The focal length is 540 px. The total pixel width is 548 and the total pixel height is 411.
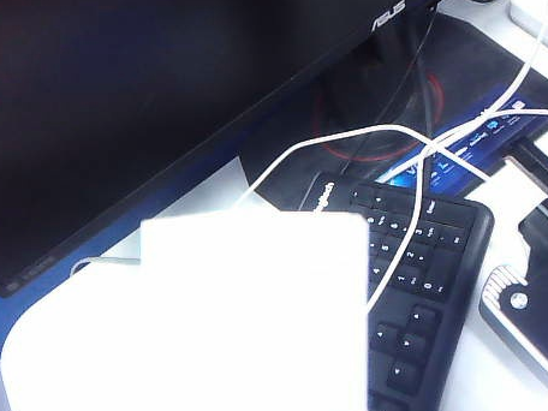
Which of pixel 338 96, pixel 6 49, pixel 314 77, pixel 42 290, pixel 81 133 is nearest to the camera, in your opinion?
pixel 6 49

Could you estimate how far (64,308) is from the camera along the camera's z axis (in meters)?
0.507

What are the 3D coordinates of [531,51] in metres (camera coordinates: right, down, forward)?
(0.232, -0.139, 0.476)

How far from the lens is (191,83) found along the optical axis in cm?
32.5

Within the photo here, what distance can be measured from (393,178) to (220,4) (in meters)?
0.206

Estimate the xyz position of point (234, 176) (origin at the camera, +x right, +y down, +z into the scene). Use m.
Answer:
(-0.037, -0.028, 0.520)

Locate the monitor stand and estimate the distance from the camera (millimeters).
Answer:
(388, 72), 441 millimeters

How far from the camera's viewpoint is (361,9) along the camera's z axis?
1.157 feet

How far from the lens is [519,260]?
1.243 ft

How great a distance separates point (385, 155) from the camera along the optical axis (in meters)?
0.456

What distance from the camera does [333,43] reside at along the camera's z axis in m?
0.361

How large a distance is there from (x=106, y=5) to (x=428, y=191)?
0.810ft

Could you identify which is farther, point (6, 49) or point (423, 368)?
point (423, 368)

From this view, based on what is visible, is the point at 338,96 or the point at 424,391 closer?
the point at 424,391

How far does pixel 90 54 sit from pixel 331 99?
0.227 m

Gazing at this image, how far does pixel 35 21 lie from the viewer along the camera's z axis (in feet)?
0.847

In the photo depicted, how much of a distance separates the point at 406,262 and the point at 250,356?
291 millimetres

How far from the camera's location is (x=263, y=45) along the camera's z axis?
33.4cm
